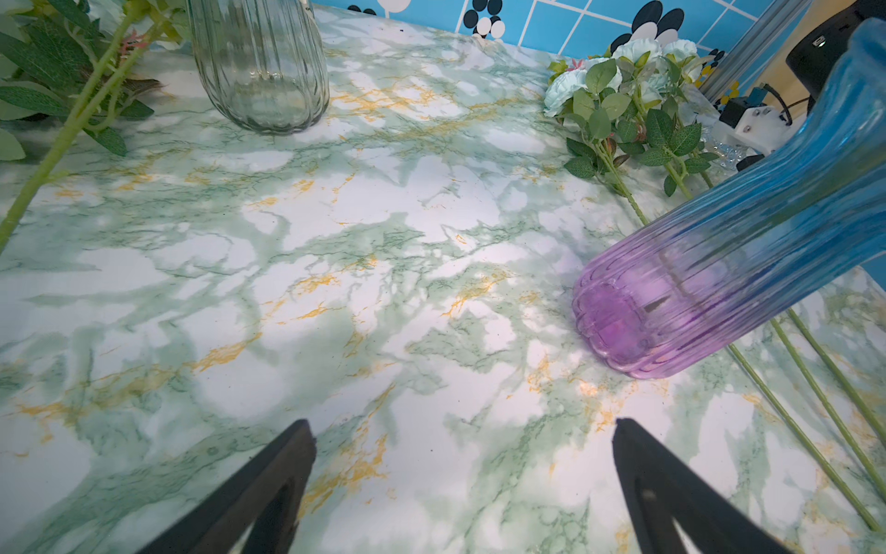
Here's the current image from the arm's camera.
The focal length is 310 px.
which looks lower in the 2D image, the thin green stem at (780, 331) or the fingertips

the fingertips

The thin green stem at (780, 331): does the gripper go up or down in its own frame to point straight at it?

down

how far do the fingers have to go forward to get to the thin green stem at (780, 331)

21.4 centimeters

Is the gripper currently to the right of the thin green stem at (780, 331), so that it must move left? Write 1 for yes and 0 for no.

0

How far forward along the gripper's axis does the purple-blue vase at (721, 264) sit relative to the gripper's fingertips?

10.9 centimeters

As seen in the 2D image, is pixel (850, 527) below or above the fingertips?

below

